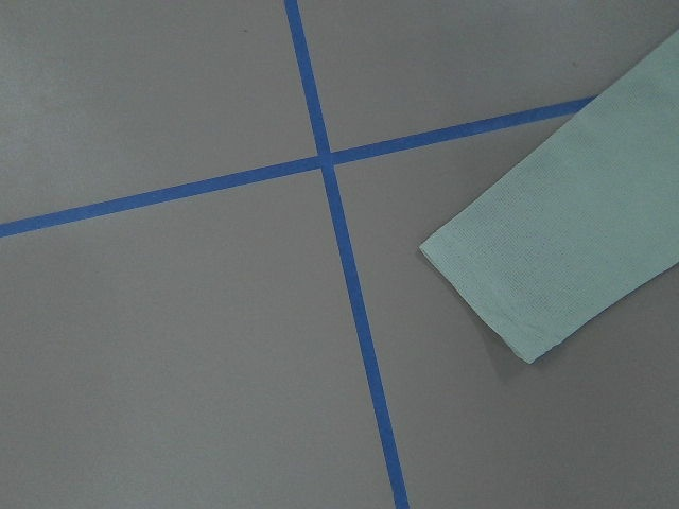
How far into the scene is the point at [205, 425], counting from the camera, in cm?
37 cm.

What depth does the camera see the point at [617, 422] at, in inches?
14 in.

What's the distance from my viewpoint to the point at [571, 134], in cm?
38 cm.

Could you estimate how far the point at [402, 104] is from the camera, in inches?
15 in.

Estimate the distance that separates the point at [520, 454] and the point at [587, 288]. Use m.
0.13 m.

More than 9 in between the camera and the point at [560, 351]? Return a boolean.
True

